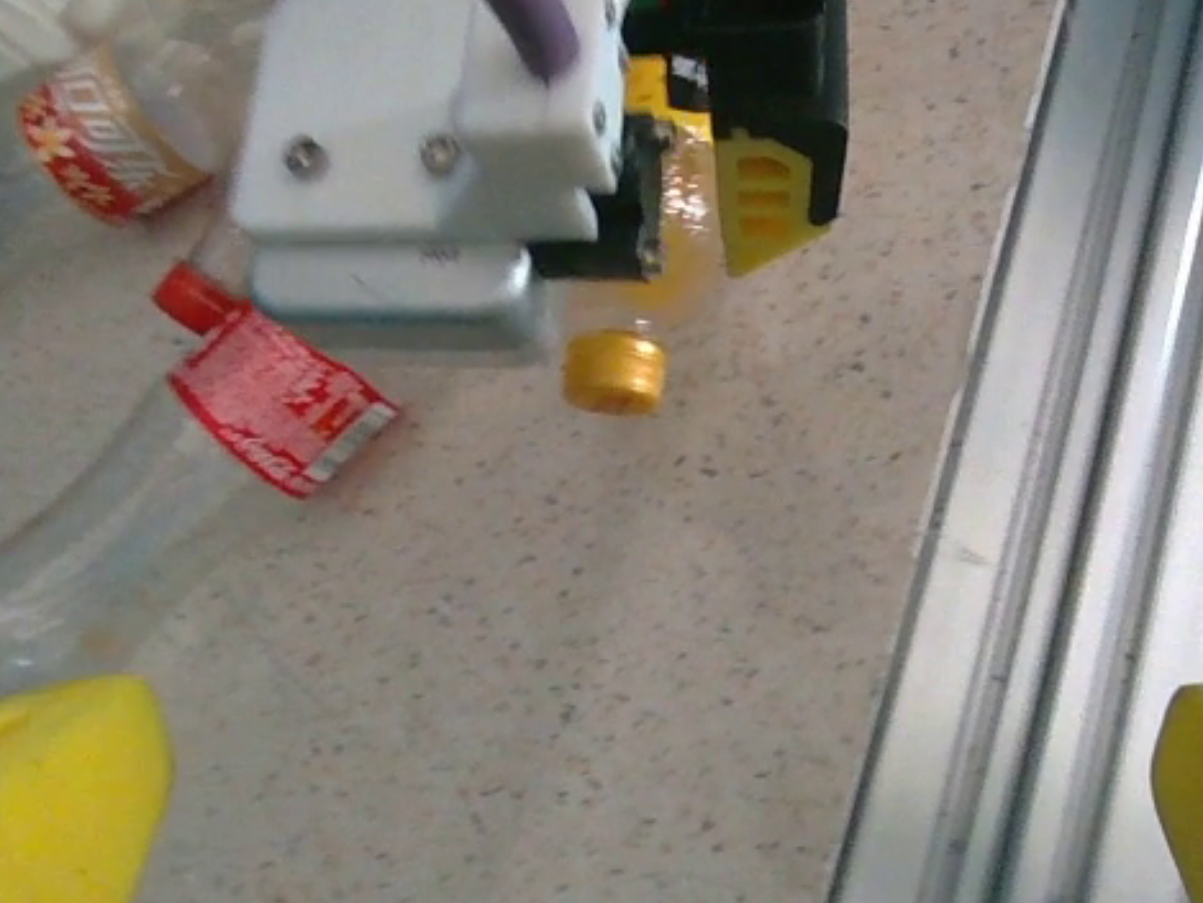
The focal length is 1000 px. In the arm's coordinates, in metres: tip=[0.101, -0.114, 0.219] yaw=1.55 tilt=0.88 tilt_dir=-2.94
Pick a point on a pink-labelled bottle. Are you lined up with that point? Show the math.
Pink-labelled bottle: at (132, 126)
Going straight down, the gripper lands at: (849, 759)
Gap right in the picture ≈ -0.250 m
Gap up in the picture ≈ 0.223 m
Picture right, in the arm's axes = (cos(yaw), sin(yaw)) = (cos(1.55), sin(1.55)) = (0.021, 1.000)
Picture up, in the arm's axes = (-sin(yaw), cos(yaw)) = (-1.000, 0.021)
Move = gap right × picture right + gap up × picture up = -0.250 × (0.021, 1.000) + 0.223 × (-1.000, 0.021) = (-0.228, -0.245) m
New position = tip + move = (0.101, -0.114) + (-0.228, -0.245) = (-0.127, -0.359) m
Distance to move = √((-0.228)² + (-0.245)²) = 0.335 m
Lined up (within 0.02 m)? 0.335 ≥ 0.02, so no
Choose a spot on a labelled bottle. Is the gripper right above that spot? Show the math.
Labelled bottle: at (622, 378)
Going straight down, the gripper lands at: (849, 759)
Gap right in the picture ≈ -0.055 m
Gap up in the picture ≈ 0.104 m
Picture right, in the arm's axes = (cos(yaw), sin(yaw)) = (cos(1.55), sin(1.55)) = (0.021, 1.000)
Picture up, in the arm's axes = (-sin(yaw), cos(yaw)) = (-1.000, 0.021)
Move = gap right × picture right + gap up × picture up = -0.055 × (0.021, 1.000) + 0.104 × (-1.000, 0.021) = (-0.105, -0.053) m
New position = tip + move = (0.101, -0.114) + (-0.105, -0.053) = (-0.004, -0.167) m
Distance to move = √((-0.105)² + (-0.053)²) = 0.118 m
Lined up (within 0.02 m)? 0.118 ≥ 0.02, so no
